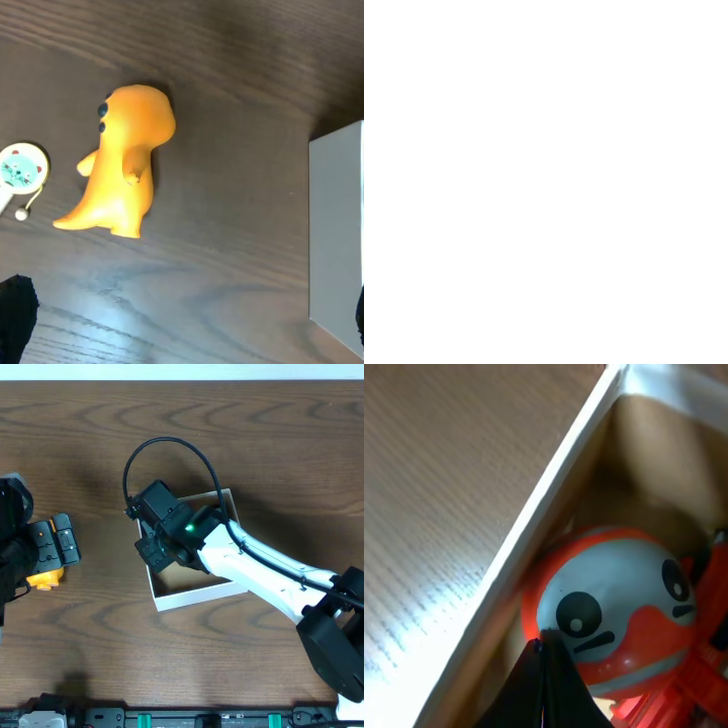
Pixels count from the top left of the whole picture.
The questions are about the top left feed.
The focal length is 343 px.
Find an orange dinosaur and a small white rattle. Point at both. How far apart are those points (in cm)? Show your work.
Orange dinosaur: pixel (120, 165), depth ≈ 28.6 cm
Small white rattle: pixel (11, 177), depth ≈ 32.9 cm
Difference in the image plane ≈ 11.6 cm
Depth difference = 32.9 - 28.6 = 4.3 cm
Straight-line distance = sqrt(difference in the image plane^2 + depth difference^2) = sqrt(11.6^2 + 4.3^2) = 12.4 cm
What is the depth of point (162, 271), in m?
0.34
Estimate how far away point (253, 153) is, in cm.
36.3
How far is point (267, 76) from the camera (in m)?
0.37
